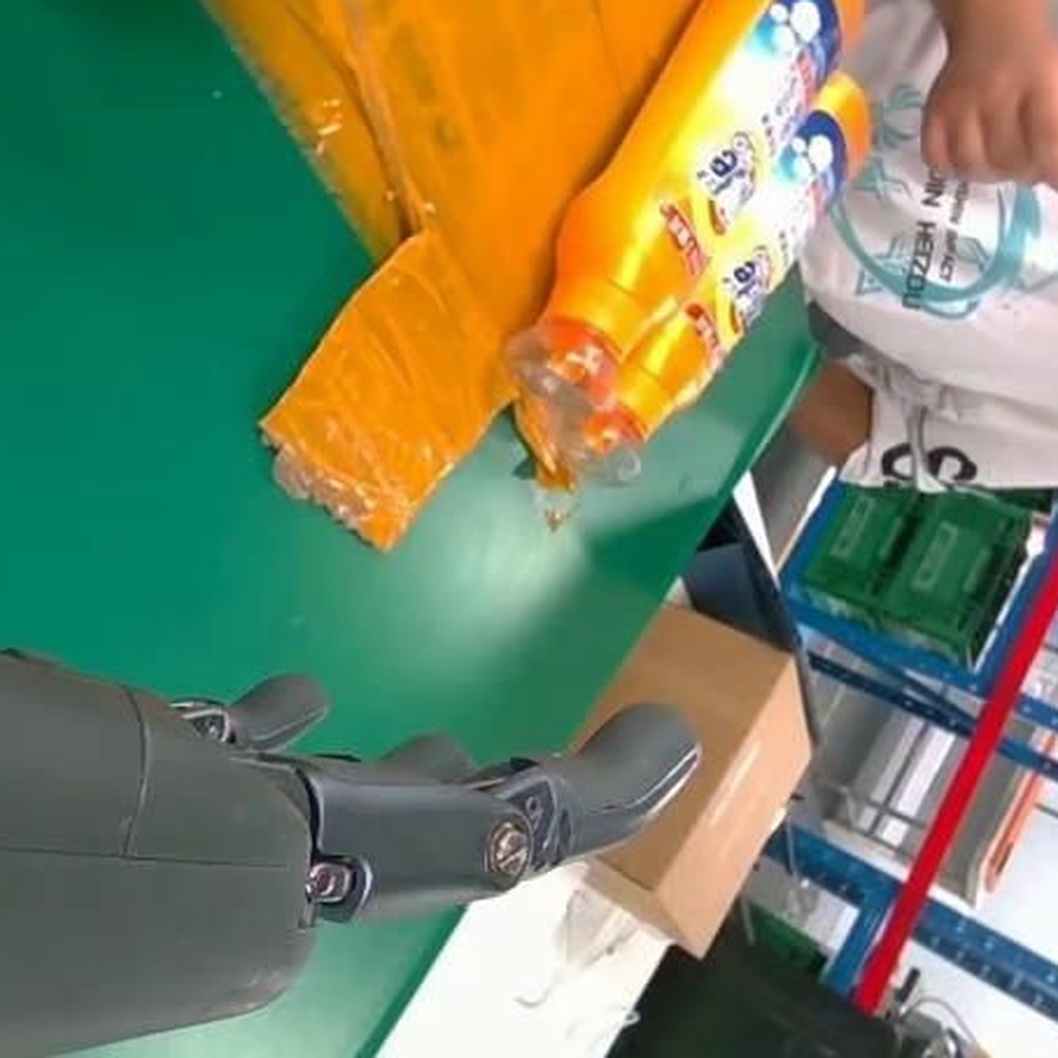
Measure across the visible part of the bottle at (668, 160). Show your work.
Real span: about 7.3 cm
Opposite edges: (628, 135), (744, 208)
Span in pixels = sqrt((744 - 628)^2 + (208 - 135)^2) = 137 px
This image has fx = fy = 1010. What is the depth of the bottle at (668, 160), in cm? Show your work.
Distance = focal length * real span / span in pixels = 1010 * 7.3 / 137 = 53.8 cm
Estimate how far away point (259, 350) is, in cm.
42.4
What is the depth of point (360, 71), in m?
0.407
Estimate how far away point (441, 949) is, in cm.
71.3
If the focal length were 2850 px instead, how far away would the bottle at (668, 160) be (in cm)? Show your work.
Distance = focal length * real span / span in pixels = 2850 * 7.3 / 137 = 151.9 cm
